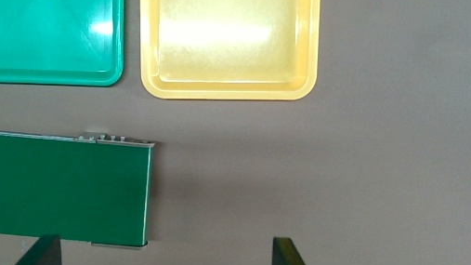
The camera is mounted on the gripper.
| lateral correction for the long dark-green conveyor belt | left |
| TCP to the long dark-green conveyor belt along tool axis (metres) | 0.35 |
